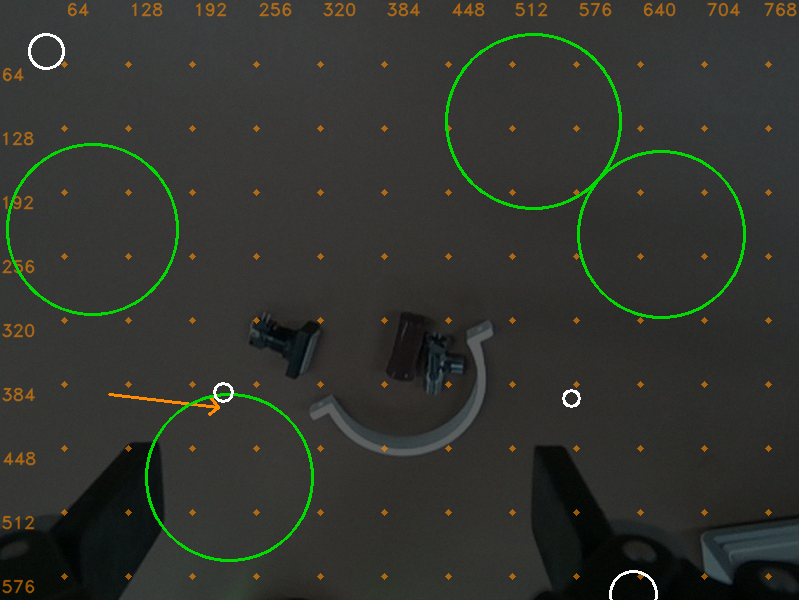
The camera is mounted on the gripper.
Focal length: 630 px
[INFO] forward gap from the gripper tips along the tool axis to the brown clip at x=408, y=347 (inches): 17.1
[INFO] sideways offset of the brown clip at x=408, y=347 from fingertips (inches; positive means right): 1.2
